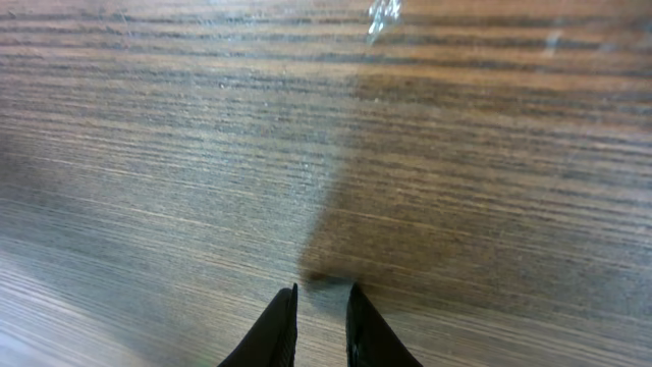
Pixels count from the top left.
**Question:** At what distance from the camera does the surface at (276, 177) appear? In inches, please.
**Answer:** Approx. 3.1 inches

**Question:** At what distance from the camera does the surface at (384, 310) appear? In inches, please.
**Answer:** Approx. 3.7 inches

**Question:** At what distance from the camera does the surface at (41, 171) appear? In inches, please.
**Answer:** Approx. 4.3 inches

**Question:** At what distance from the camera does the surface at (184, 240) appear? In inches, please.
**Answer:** Approx. 4.1 inches

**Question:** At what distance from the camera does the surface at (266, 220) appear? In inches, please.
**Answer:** Approx. 3.5 inches

